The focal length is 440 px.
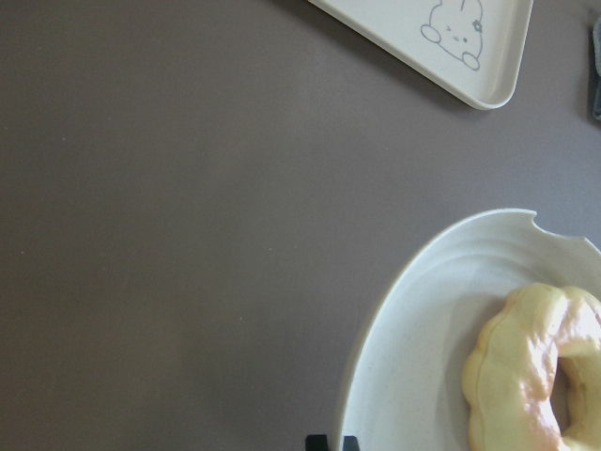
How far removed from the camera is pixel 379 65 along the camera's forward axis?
1.011 feet

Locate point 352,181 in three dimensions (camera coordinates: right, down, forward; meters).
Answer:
(0.034, -0.030, 0.287)

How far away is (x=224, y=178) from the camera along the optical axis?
25.1 cm

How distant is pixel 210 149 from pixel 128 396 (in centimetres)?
13.7

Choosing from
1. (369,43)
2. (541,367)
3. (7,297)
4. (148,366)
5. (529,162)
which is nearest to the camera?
(541,367)

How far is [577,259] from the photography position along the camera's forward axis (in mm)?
212

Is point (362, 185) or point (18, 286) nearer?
point (18, 286)

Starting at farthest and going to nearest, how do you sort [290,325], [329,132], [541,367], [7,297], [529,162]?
[529,162] → [329,132] → [290,325] → [7,297] → [541,367]

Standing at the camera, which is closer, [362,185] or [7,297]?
[7,297]

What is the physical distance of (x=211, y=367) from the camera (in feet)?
0.772

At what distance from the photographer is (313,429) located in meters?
0.254

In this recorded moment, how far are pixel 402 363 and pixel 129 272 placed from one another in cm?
14.1

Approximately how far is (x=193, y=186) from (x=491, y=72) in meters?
0.258

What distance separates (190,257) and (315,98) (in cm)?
13.0

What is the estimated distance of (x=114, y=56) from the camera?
0.234 meters

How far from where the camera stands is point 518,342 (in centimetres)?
17.4

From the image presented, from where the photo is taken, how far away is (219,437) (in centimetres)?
23.2

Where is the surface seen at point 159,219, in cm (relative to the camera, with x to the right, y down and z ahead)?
(-7.6, -0.5, 23.4)

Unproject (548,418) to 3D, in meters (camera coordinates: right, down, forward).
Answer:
(0.098, 0.075, 0.171)

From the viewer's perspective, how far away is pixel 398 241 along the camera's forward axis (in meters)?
0.296

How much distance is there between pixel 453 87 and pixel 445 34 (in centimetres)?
4.6

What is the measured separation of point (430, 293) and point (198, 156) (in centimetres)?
14.6

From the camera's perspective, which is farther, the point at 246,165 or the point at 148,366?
the point at 246,165
